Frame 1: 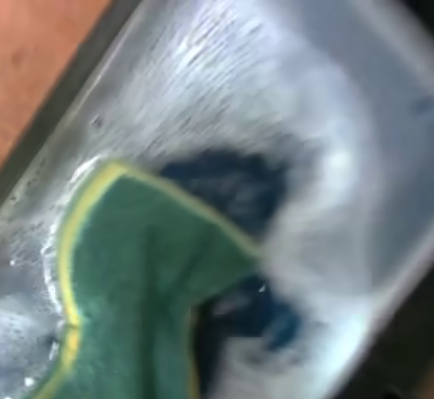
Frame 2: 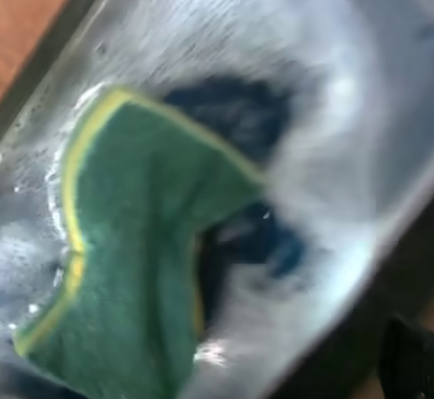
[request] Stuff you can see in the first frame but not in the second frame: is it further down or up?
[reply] Up
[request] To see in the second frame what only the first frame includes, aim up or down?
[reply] Up
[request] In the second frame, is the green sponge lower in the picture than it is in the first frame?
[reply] No
